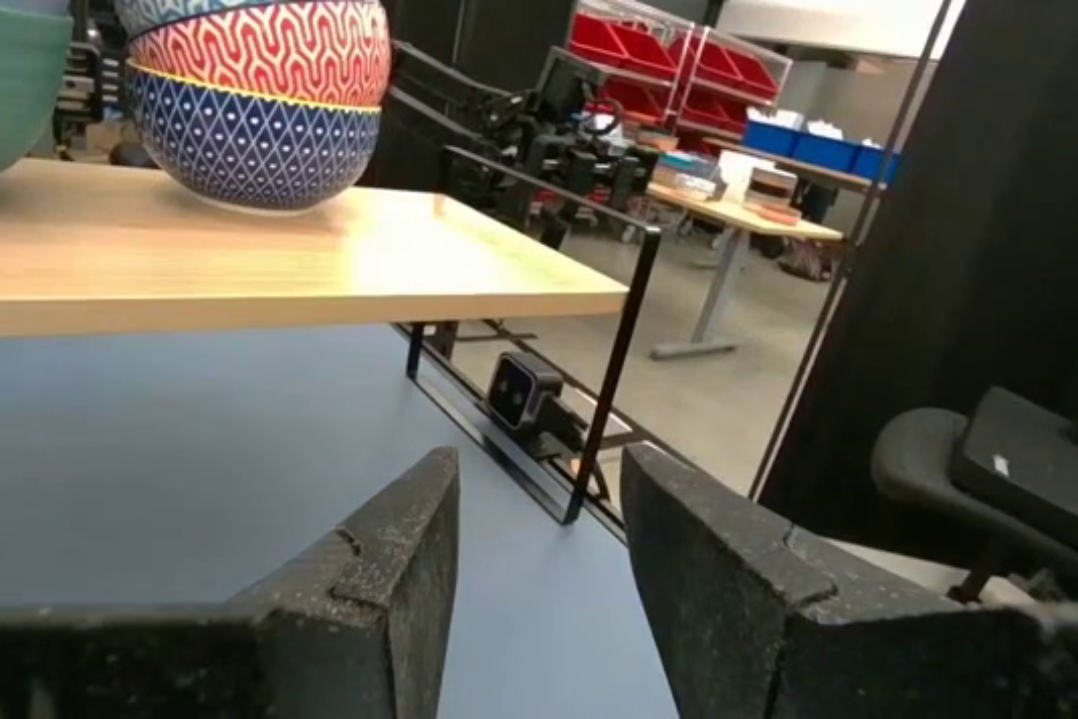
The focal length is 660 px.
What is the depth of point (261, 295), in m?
0.245
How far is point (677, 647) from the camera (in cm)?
8.4
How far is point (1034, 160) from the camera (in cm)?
71.2
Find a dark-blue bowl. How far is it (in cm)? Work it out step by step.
Location: (253, 144)
Endpoints: (139, 127), (363, 168)
Apparent size = √((363 − 139)² + (168 − 127)²) = 228 px
Physical size ≈ 10.7 cm
Distance from the camera = focal length × physical size / apparent size = 660 × 10.7 / 228 = 31.0 cm
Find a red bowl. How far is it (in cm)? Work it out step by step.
Location: (265, 53)
Endpoints: (134, 40), (388, 55)
Apparent size = √((388 − 134)² + (55 − 40)²) = 254 px
Physical size ≈ 11.4 cm
Distance from the camera = focal length × physical size / apparent size = 660 × 11.4 / 254 = 29.6 cm
